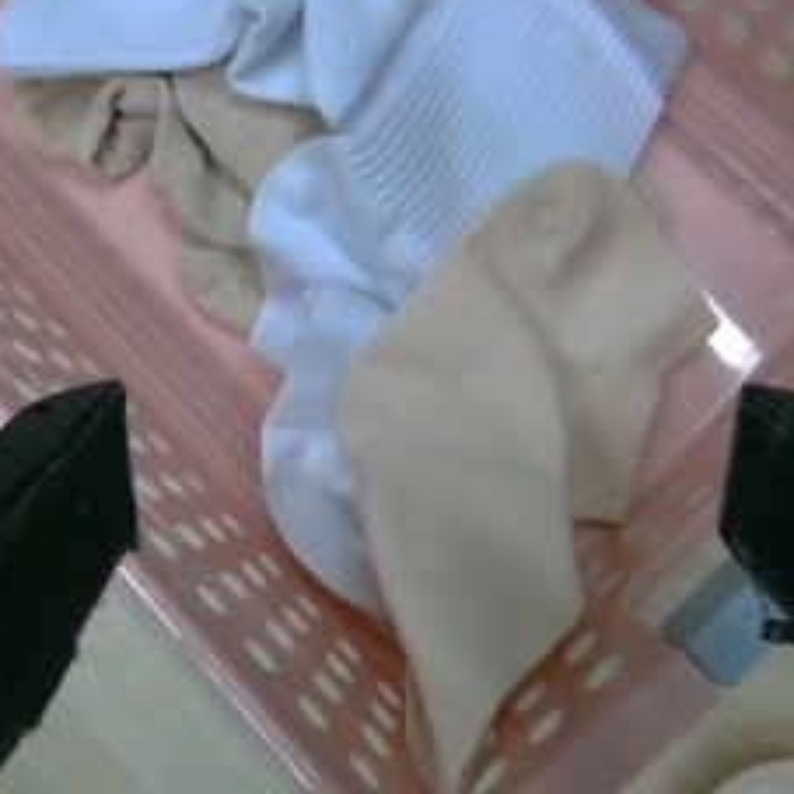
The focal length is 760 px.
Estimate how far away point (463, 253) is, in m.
0.189
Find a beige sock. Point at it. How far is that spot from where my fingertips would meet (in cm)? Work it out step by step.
Where the fingertips would meet: at (421, 432), depth ≈ 11.2 cm
Beige sock: at (501, 383), depth ≈ 18.4 cm
Ahead = object depth - fingertip depth = 18.4 - 11.2 = 7.2 cm
Right of the fingertips ≈ 2.5 cm
Down from the fingertips ≈ -0.7 cm
Distance = √(ahead² + right² + down²) = √(7.2² + 2.5² + (-0.7)²) = 7.7 cm
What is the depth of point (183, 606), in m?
0.142
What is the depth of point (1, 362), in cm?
16.5
